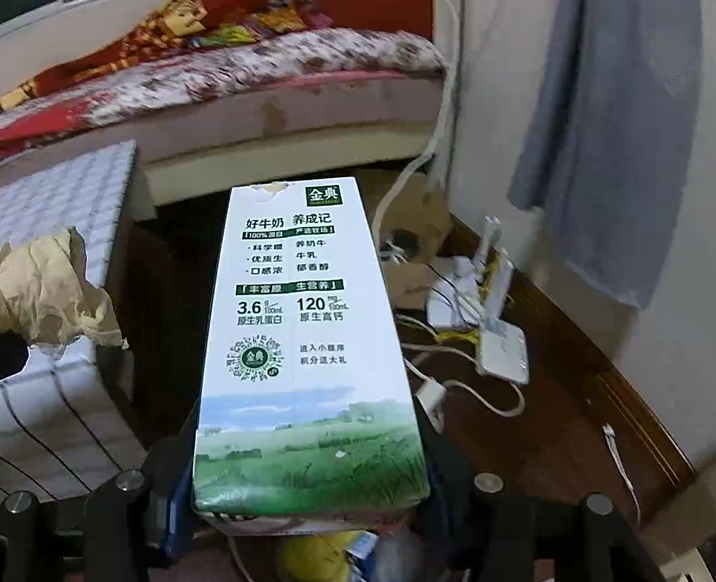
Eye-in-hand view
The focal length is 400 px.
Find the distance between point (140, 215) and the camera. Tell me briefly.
Depth: 64.2 cm.
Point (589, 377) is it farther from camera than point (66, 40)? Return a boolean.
false
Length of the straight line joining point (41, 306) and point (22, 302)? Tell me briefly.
Close to 1.0 cm.
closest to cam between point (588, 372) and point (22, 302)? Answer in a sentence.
Point (22, 302) is the nearer one.
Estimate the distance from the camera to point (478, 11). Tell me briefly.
71.6 cm.
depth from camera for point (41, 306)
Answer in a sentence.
The camera is 11.7 cm from point (41, 306).
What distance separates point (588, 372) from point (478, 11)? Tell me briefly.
About 81.7 cm.
